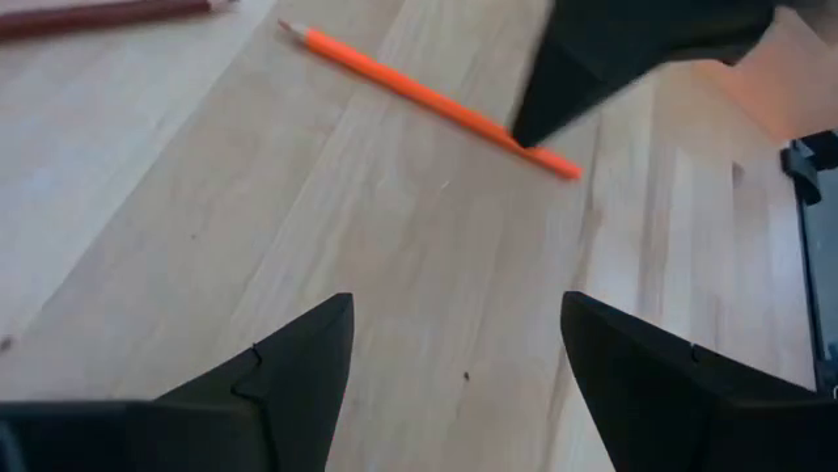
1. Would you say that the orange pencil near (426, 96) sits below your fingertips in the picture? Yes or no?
no
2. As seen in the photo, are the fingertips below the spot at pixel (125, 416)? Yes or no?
no
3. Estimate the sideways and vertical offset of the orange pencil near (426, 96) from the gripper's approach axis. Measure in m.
left: 0.009; up: 0.051
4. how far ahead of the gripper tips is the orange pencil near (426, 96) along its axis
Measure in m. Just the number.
0.122
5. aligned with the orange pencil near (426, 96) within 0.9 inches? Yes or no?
no
